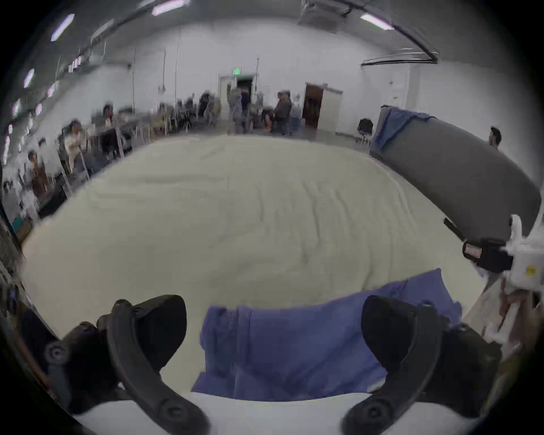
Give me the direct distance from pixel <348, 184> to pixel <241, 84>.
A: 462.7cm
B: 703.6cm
B: 703.6cm
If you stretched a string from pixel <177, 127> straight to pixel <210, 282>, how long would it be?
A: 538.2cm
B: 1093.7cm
A: 538.2cm
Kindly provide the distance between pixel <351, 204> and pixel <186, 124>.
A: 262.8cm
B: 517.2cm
B: 517.2cm
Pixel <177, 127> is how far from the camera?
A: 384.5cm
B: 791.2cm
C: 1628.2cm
A: 384.5cm
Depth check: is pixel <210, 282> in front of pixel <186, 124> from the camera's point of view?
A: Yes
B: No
A: Yes
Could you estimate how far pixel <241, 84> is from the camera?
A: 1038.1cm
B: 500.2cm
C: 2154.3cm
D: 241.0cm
B: 500.2cm
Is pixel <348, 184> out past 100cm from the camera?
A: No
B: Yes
A: No
